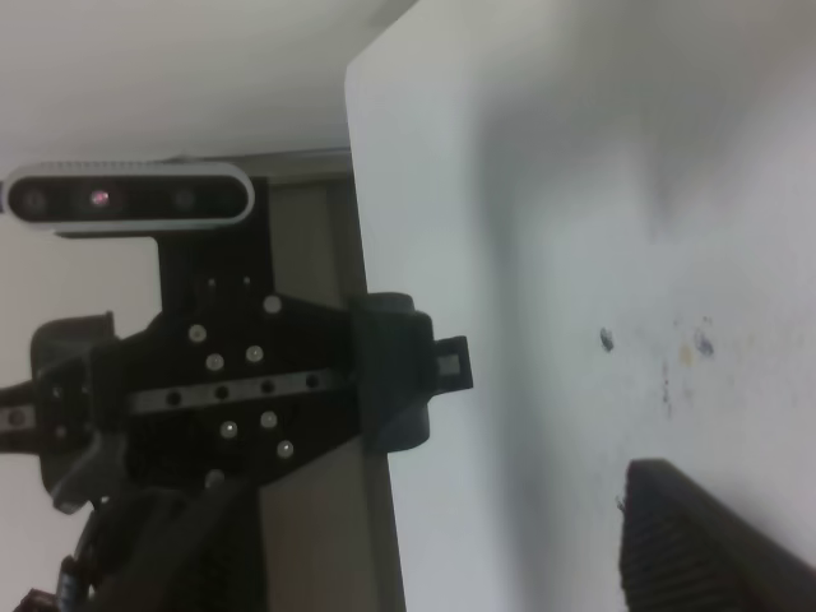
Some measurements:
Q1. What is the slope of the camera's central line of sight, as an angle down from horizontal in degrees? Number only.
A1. 20

